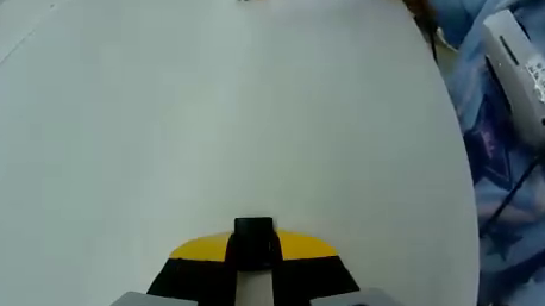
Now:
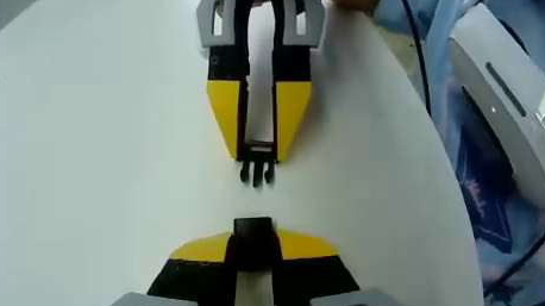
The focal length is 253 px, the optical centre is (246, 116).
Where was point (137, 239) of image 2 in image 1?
[220, 98]
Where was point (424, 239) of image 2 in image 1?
[432, 147]
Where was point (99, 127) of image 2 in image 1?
[188, 29]
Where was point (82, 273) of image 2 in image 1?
[161, 120]
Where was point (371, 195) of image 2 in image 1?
[395, 106]
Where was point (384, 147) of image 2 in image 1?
[406, 82]
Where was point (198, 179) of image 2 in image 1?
[273, 68]
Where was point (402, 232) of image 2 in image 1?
[416, 136]
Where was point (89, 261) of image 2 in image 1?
[171, 111]
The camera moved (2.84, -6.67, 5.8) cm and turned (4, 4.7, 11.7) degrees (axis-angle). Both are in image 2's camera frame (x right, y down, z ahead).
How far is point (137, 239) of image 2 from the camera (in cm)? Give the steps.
In image 1: (220, 98)
Lens distortion: too large to triangulate
Depth ≈ 12.5 cm
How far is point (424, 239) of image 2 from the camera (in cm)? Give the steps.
In image 1: (432, 147)
Lens distortion: too large to triangulate
Depth ≈ 10.9 cm
